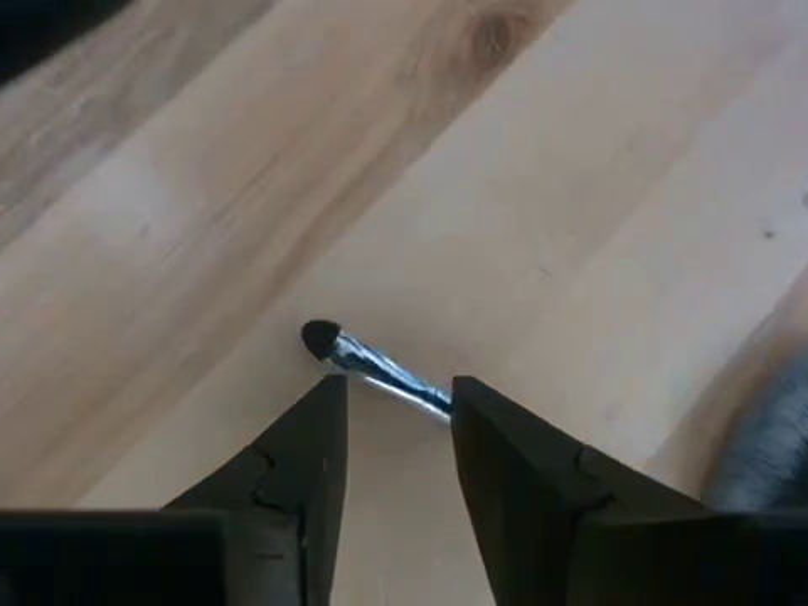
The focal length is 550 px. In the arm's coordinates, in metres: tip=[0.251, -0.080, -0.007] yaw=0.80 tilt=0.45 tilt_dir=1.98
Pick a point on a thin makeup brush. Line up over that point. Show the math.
Thin makeup brush: pixel (376, 366)
Spot straight below the gripper: (393, 399)
Error right in the picture: about -0.003 m
Error up in the picture: about 0.008 m
Picture right, in the arm's axes = (cos(yaw), sin(yaw)) = (cos(0.80), sin(0.80)) = (0.697, 0.717)
Picture up, in the arm's axes = (-sin(yaw), cos(yaw)) = (-0.717, 0.697)
Move = error right * picture right + error up * picture up = -0.003 * (0.697, 0.717) + 0.008 * (-0.717, 0.697) = (-0.008, 0.003) m
Goal = tip + move = (0.251, -0.080) + (-0.008, 0.003) = (0.243, -0.077) m
Distance to move = sqrt((-0.008)^2 + 0.003^2) = 0.009 m
Lined up already (within 0.02 m)? 0.009 < 0.02, so yes
